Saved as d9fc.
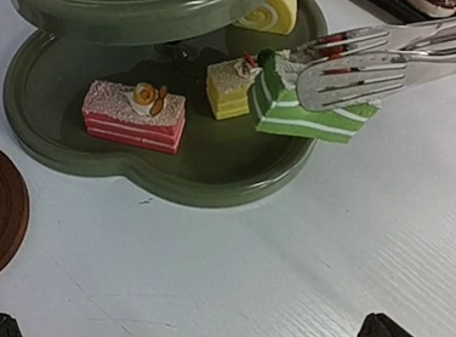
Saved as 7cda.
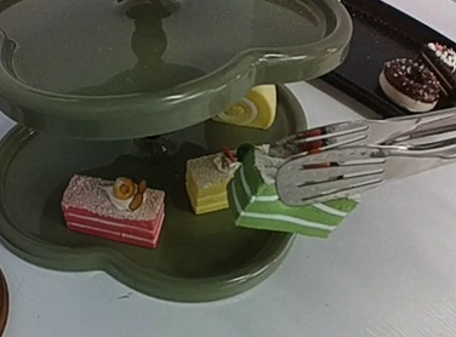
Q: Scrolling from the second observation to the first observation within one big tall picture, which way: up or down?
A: down
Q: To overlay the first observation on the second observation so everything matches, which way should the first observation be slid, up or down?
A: down
